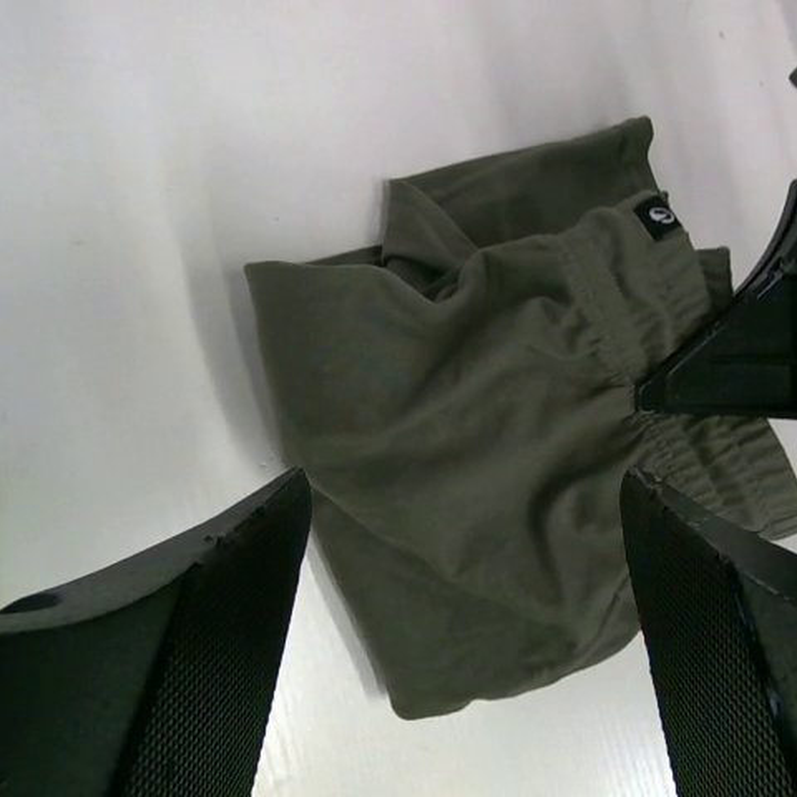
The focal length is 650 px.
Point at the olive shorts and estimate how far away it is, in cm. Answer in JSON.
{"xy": [500, 447], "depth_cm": 28.1}
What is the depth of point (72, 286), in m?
0.259
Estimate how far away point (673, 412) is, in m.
0.278
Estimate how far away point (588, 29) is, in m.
0.395
